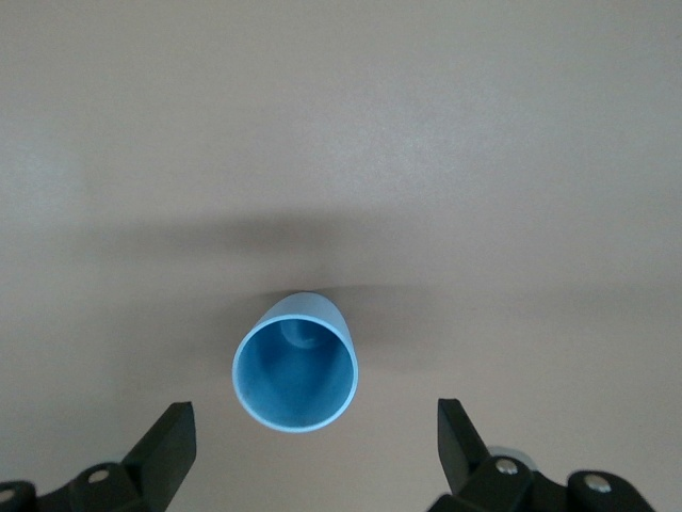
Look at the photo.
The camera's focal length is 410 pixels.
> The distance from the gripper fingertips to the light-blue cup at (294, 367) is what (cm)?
That's about 18.4 centimeters.
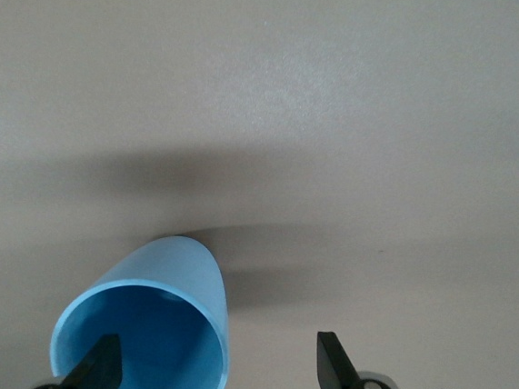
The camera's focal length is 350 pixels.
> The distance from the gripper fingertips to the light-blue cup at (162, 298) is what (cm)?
That's about 10.5 centimeters.
